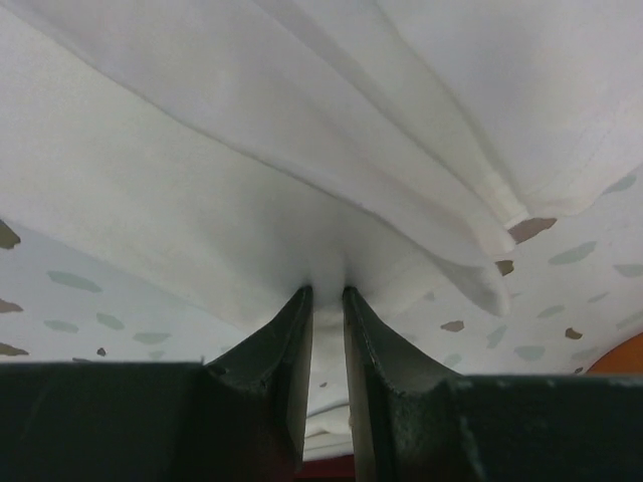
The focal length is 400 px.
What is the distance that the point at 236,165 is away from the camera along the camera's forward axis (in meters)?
0.109

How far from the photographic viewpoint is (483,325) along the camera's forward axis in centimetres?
17.9

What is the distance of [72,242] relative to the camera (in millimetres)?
123

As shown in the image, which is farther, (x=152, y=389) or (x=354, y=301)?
(x=354, y=301)

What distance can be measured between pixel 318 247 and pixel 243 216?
27mm

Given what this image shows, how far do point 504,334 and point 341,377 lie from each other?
82 millimetres

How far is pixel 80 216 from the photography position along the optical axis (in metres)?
0.117

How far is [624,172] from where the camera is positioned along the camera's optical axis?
124mm

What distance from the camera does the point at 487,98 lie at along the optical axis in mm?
103

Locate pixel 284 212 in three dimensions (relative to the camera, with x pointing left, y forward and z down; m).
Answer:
(0.014, 0.122, -0.011)

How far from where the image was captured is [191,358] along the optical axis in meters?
0.176

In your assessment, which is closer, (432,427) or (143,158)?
(432,427)

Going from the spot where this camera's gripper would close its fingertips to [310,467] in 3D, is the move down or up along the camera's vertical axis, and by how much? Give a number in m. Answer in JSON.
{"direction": "down", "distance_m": 0.108}

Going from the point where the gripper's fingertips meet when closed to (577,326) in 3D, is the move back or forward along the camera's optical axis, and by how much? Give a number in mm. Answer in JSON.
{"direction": "forward", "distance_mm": 38}

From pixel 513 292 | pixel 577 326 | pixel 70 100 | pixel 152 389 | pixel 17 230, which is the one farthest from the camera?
pixel 577 326

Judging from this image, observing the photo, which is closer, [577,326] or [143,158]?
[143,158]

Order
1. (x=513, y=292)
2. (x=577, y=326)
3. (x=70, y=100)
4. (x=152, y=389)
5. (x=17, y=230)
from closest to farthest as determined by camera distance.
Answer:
(x=152, y=389) → (x=70, y=100) → (x=17, y=230) → (x=513, y=292) → (x=577, y=326)

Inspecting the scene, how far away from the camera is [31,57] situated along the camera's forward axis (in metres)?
0.086

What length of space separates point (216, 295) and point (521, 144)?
0.114 meters

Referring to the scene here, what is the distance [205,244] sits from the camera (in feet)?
0.423

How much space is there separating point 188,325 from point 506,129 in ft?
0.440

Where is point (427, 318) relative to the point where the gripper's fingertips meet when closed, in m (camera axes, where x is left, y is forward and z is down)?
(-0.044, 0.021, 0.013)

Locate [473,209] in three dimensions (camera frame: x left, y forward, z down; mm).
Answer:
(-47, 128, -12)

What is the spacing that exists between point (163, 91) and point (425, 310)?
0.126 metres

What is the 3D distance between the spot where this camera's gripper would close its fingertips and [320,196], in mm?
45

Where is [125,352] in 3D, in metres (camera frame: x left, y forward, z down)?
(0.087, 0.168, 0.045)

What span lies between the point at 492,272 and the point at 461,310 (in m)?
0.026
